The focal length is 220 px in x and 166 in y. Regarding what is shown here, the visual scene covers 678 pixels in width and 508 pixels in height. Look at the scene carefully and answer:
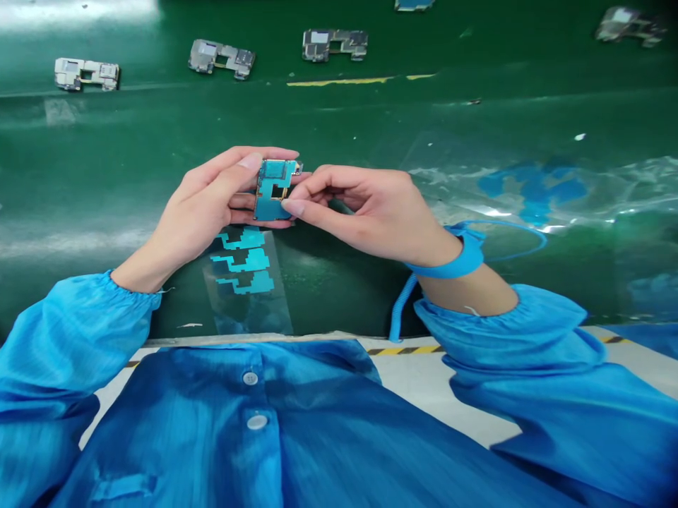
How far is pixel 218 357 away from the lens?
30.1 cm

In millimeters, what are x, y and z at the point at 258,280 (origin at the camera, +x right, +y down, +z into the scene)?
(-84, 43, 253)

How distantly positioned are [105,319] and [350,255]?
0.271 m

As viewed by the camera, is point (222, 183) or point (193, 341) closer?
point (222, 183)

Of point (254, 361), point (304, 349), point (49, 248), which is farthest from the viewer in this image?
point (304, 349)

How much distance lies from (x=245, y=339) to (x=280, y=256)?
0.143 metres

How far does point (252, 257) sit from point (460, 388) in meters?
0.325

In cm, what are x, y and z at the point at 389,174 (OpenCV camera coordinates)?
(3.1, -7.3, 19.0)

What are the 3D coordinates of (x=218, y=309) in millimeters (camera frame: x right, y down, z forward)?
(-129, 89, 235)

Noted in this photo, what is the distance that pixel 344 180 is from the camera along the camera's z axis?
195mm

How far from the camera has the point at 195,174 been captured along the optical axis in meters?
0.142

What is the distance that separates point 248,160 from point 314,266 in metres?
0.174

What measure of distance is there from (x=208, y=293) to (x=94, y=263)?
144mm

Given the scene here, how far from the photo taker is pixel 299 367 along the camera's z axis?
1.038 feet

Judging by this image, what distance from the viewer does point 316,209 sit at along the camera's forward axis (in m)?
0.197

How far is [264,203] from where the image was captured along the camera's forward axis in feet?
0.634

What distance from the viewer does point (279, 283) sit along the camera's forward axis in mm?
266

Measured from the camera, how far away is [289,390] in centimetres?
29.3

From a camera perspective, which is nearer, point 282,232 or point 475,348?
point 282,232

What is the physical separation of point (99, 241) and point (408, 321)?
39.1 centimetres

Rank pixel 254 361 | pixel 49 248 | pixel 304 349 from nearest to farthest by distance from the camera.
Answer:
pixel 49 248, pixel 254 361, pixel 304 349

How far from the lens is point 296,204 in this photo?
0.649 ft
